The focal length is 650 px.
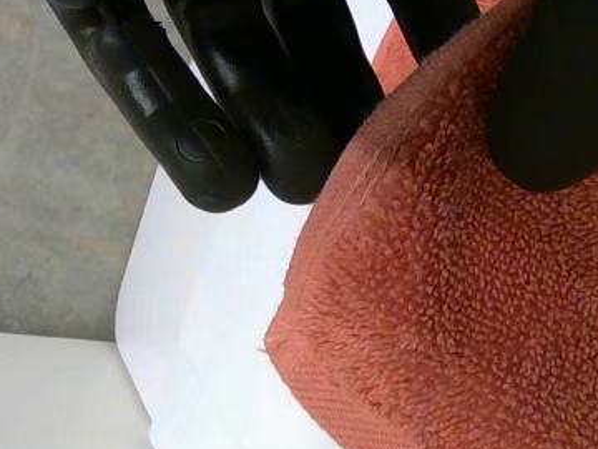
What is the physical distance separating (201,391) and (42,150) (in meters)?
0.26

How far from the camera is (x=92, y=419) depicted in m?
0.54

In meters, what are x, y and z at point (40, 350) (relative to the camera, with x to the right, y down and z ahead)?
(-0.229, 0.112, 0.613)

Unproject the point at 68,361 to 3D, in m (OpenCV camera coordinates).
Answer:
(-0.204, 0.122, 0.611)

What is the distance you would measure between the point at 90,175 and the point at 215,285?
7.67 inches

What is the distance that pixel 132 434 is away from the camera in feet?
1.75

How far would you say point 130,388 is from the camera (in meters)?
0.59

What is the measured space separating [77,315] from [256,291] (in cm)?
28.9

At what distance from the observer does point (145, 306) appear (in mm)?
589

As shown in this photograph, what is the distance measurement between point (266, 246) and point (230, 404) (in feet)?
0.34

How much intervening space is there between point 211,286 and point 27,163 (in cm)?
21.1

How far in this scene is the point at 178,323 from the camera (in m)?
0.52

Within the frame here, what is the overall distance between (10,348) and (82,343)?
0.07 meters

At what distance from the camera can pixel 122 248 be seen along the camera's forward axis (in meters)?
0.64

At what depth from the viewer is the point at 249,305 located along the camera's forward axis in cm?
43.3

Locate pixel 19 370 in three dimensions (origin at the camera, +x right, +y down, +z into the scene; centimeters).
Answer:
(-23.1, 12.1, 57.3)

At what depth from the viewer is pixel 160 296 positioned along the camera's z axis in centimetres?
56.4

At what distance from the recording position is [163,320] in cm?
54.8
